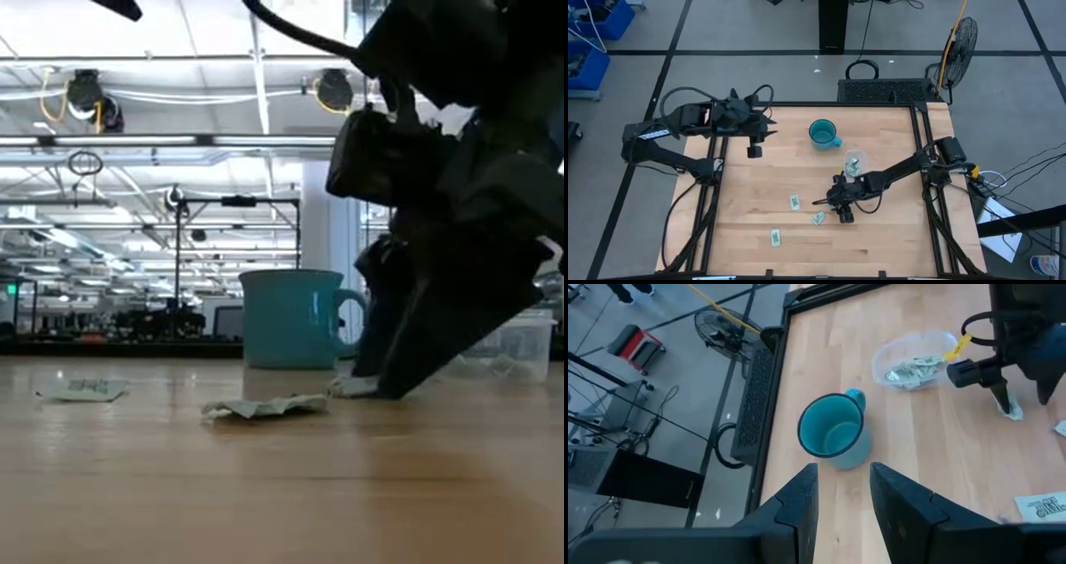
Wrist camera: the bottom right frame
find the forward offset of the teal mug at pixel (834, 432) from the fingertips along the approach axis
A. 74.1 in B. 42.6 in C. 24.5 in D. 14.1 in
=> D. 14.1 in
